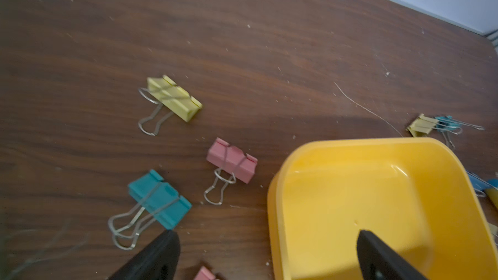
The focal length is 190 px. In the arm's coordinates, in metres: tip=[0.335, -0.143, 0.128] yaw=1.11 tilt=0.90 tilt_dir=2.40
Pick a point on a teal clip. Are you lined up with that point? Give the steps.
Teal clip: pixel (157, 197)
Where the gripper would land if lowered vertically: (230, 219)
Error right in the picture ≈ -0.070 m
Error up in the picture ≈ 0.019 m
Picture right, in the arm's axes = (cos(yaw), sin(yaw)) = (cos(1.11), sin(1.11)) = (0.445, 0.896)
Picture up, in the arm's axes = (-sin(yaw), cos(yaw)) = (-0.896, 0.445)
Move = error right × picture right + error up × picture up = -0.070 × (0.445, 0.896) + 0.019 × (-0.896, 0.445) = (-0.048, -0.054) m
New position = tip + move = (0.335, -0.143) + (-0.048, -0.054) = (0.287, -0.197) m
Length of the move = √((-0.048)² + (-0.054)²) = 0.072 m
Lined up (within 0.02 m)? 0.072 ≥ 0.02, so no
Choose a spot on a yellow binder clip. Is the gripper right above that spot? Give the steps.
Yellow binder clip: pixel (172, 96)
Where the gripper would land if lowered vertically: (230, 219)
Error right in the picture ≈ -0.073 m
Error up in the picture ≈ 0.116 m
Picture right, in the arm's axes = (cos(yaw), sin(yaw)) = (cos(1.11), sin(1.11)) = (0.445, 0.896)
Picture up, in the arm's axes = (-sin(yaw), cos(yaw)) = (-0.896, 0.445)
Move = error right × picture right + error up × picture up = -0.073 × (0.445, 0.896) + 0.116 × (-0.896, 0.445) = (-0.136, -0.014) m
New position = tip + move = (0.335, -0.143) + (-0.136, -0.014) = (0.199, -0.157) m
Length of the move = √((-0.136)² + (-0.014)²) = 0.137 m
Lined up (within 0.02 m)? 0.137 ≥ 0.02, so no
